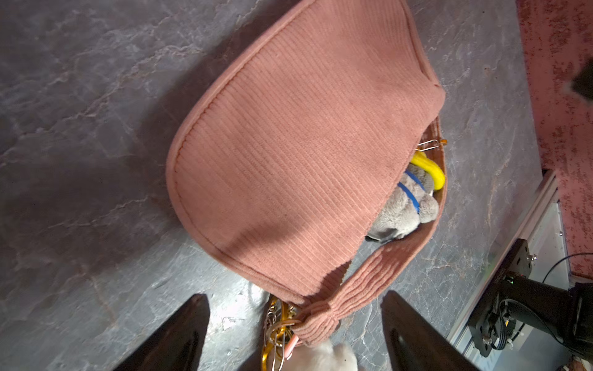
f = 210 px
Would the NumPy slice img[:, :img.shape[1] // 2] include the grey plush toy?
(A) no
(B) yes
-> A
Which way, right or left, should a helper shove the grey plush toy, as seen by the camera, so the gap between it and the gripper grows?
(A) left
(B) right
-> B
